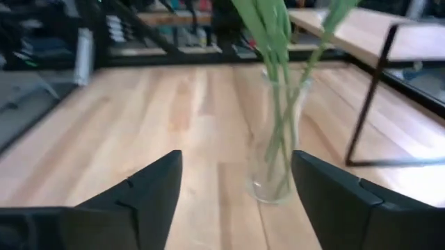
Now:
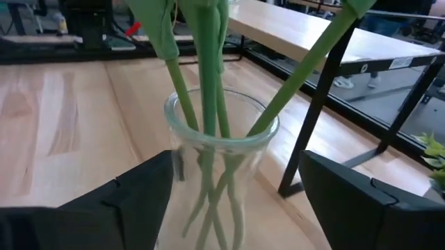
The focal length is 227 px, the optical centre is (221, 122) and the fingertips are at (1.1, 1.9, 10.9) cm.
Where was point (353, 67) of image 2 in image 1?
[402, 62]
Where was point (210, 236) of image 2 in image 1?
[278, 158]
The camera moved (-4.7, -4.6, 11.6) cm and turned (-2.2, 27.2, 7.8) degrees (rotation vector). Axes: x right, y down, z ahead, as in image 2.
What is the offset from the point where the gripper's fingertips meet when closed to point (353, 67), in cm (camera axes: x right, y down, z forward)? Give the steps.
Same point in image 1: (402, 62)
Lens distortion: small
Corrected for the turn = (402, 62) rotated by (2.2, -27.2, -7.8) degrees = (260, 52)
Parallax in x = 260 - 353 = -93 px
Pixels from centre = 260 - 221 = 39 px
Depth = (focal length * move right - pixels from centre * move ahead) / parallax = (227 * (-4.7) - 39 * 11.6) / (-93) = (-1066.9 - 452.4) / (-93) = -1519.3 / (-93) = 16.3 cm
Right of the camera ≈ 9.6 cm
Down from the camera ≈ -4.1 cm
From the fingertips = (right, down, depth) - fingertips = (9.6, -4.1, 16.3) - (1.1, 1.9, 10.9) = (8.5, -6.0, 5.4) cm
Would the fingertips close on that exact spot? no
